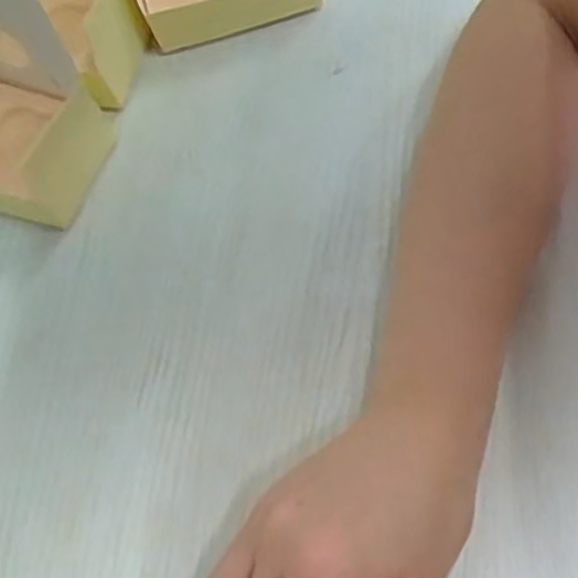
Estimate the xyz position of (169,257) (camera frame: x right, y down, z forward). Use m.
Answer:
(-0.060, -0.017, 0.374)

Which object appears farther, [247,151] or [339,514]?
[247,151]

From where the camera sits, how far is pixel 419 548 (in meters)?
0.255

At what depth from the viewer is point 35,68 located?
368mm

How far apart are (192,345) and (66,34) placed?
0.646 ft

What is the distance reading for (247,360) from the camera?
35.3cm

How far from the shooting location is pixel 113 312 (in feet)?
1.207

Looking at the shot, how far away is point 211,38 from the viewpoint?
0.410m

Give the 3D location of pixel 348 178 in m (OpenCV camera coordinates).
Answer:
(0.032, -0.060, 0.375)

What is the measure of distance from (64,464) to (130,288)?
87 millimetres

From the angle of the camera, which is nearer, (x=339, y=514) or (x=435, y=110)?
(x=339, y=514)

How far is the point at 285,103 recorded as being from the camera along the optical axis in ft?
1.301

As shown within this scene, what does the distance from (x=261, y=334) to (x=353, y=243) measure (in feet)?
0.215

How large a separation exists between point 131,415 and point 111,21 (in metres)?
0.210

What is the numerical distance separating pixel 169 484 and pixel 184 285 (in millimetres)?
95

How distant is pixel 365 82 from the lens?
1.281 ft

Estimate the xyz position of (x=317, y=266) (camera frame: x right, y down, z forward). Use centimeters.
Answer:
(1.5, -1.2, 36.2)

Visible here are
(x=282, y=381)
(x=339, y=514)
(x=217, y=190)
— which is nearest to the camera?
(x=339, y=514)

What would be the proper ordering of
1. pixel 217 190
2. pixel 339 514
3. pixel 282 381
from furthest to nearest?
pixel 217 190, pixel 282 381, pixel 339 514

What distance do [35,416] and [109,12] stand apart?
212 mm

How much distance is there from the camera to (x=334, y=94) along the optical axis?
392 mm

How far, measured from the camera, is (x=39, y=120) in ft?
1.251
